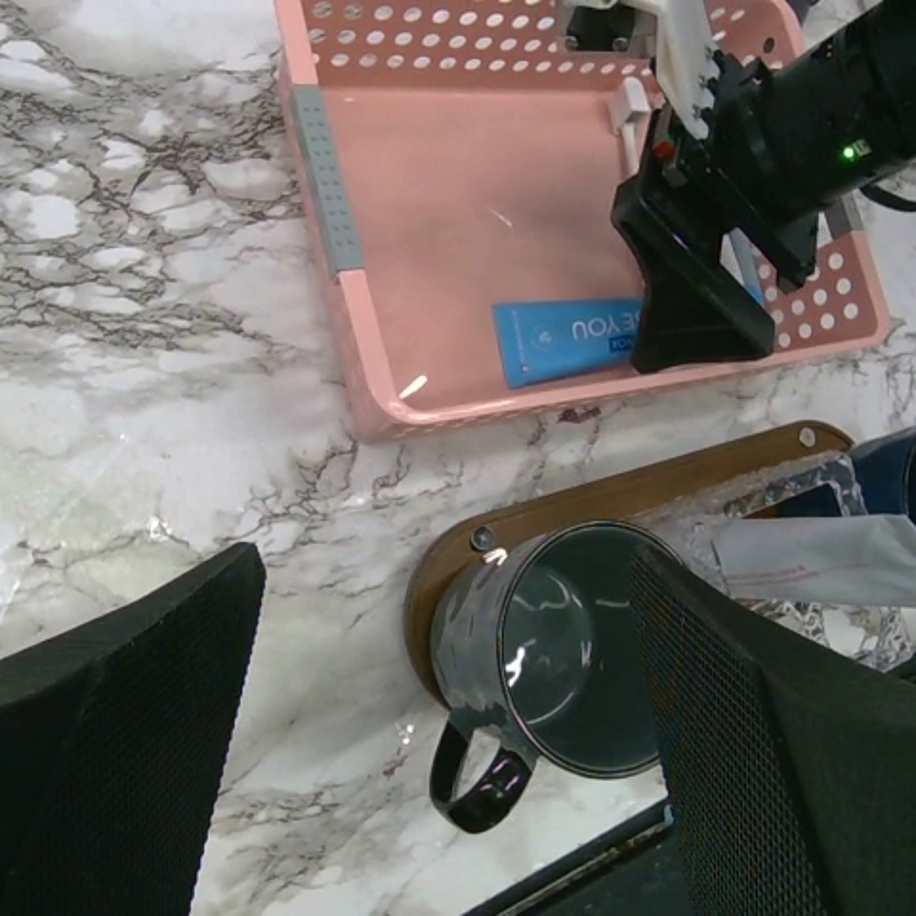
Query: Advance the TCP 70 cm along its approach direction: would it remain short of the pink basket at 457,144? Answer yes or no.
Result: No
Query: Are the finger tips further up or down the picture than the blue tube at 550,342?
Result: The finger tips are further down in the picture.
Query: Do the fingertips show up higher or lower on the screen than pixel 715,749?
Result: The fingertips are higher in the image.
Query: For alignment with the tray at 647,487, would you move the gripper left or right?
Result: To center on the tray at 647,487, the arm must translate right.
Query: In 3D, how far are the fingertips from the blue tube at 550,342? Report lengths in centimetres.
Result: The distance from the fingertips to the blue tube at 550,342 is 27.3 cm.
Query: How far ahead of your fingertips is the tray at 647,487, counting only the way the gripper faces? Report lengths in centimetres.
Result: Ignoring sideways offset, the tray at 647,487 is ahead of the fingertips along the approach axis by 16.2 cm.
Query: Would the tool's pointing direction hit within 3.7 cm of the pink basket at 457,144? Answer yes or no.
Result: No
